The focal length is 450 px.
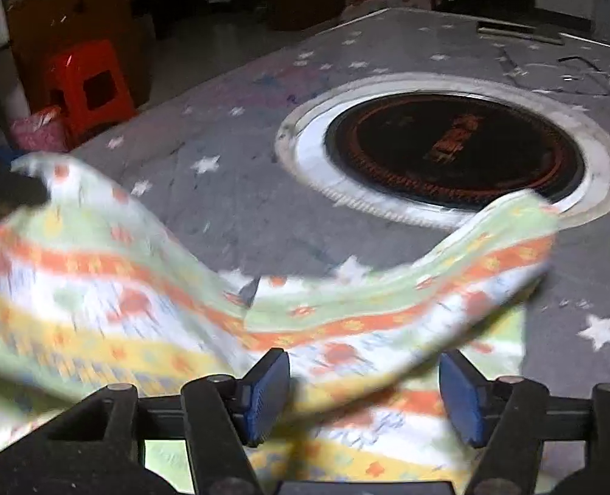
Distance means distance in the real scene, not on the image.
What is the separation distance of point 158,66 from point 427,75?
3.12 meters

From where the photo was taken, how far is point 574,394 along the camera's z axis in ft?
0.57

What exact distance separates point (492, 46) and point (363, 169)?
0.44 m

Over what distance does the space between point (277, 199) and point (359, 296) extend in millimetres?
128

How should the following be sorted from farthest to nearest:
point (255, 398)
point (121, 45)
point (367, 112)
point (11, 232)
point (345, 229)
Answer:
point (121, 45) > point (367, 112) > point (345, 229) > point (11, 232) > point (255, 398)

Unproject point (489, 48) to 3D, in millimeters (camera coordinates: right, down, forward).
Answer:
(277, -310, 608)

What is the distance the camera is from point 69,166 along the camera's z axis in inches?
8.03

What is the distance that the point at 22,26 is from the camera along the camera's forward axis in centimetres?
158.5

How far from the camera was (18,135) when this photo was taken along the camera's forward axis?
1.50 metres

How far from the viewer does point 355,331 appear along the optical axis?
0.630ft

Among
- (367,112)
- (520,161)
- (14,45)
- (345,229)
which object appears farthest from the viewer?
(14,45)

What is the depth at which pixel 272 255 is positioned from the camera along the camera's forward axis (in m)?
0.27

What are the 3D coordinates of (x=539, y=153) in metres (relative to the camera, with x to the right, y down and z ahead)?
(0.204, -0.084, 0.353)

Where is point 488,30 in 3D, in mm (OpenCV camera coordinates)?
(315, -392, 690)

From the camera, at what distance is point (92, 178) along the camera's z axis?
205 millimetres

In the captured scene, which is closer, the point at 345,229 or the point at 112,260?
the point at 112,260

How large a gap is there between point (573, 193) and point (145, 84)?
106.68 inches

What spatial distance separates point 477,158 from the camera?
35.1cm

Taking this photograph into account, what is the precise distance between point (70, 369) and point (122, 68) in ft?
7.70

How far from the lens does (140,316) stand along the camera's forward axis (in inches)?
6.80

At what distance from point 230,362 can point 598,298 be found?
19.9 cm

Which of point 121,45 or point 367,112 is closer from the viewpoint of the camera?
point 367,112

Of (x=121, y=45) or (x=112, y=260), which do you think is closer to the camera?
(x=112, y=260)
